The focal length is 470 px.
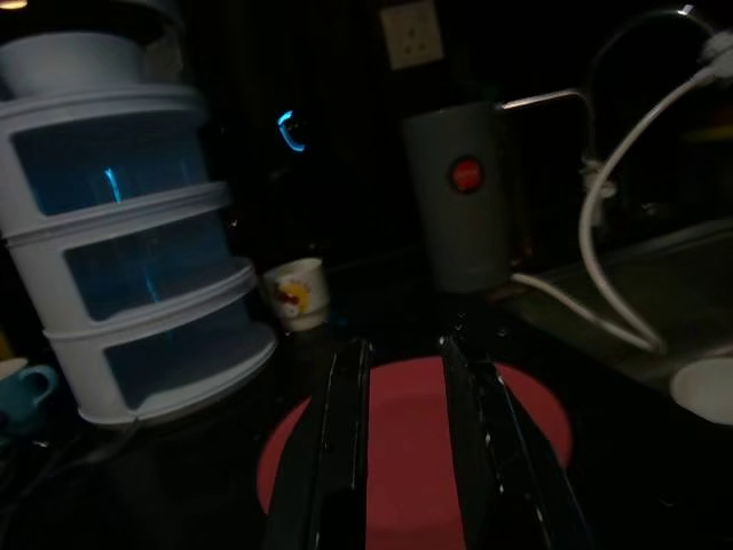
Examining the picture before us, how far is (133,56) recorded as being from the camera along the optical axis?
0.479m

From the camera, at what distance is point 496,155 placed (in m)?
0.593

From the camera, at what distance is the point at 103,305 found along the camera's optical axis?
47.1 cm

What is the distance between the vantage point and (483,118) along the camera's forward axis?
57.7 centimetres

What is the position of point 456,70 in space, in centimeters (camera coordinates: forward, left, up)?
(67.8, -12.7, 29.5)

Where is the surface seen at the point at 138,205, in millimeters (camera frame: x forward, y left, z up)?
(450, 220, 66)

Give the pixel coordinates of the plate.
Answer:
[407,470]

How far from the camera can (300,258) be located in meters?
0.688

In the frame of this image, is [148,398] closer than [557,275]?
Yes

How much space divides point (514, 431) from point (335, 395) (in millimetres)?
31

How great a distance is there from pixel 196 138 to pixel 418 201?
0.944 ft

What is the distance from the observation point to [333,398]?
84mm

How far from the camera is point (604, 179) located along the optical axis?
57.8 cm

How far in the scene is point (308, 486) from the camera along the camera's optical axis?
6.7 centimetres

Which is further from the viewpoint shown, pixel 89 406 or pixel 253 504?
pixel 89 406

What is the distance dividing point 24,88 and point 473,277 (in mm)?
521

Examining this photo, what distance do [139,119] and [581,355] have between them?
0.462 metres

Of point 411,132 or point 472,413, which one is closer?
point 472,413
